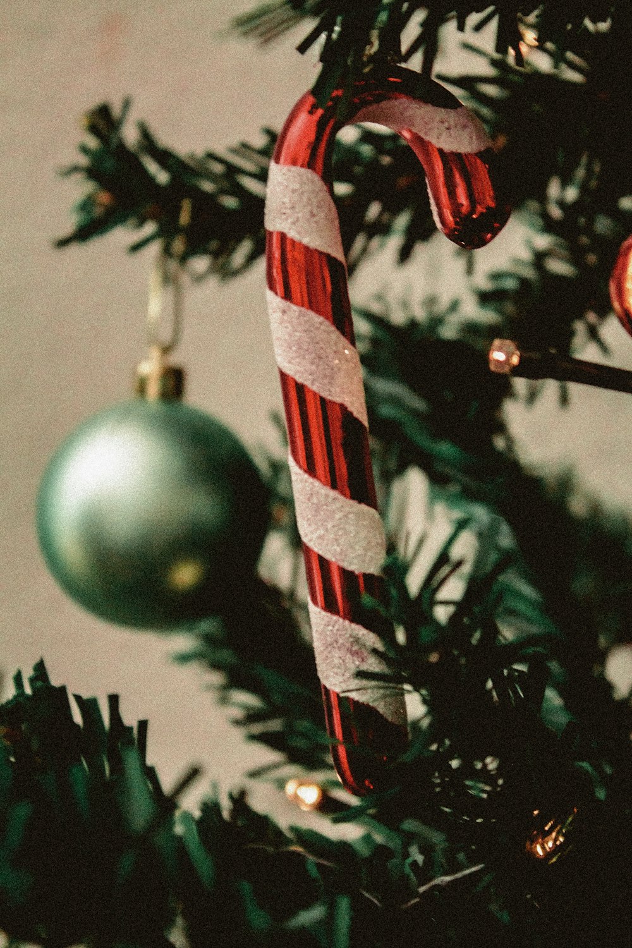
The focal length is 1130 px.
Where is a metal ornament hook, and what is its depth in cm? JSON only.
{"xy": [164, 282], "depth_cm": 30.2}
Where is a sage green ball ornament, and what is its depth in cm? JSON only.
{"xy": [151, 515], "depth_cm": 26.8}
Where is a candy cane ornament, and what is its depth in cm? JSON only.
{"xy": [339, 380], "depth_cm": 19.4}
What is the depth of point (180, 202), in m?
0.271
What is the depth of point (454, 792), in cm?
18.2
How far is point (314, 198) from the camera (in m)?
0.193
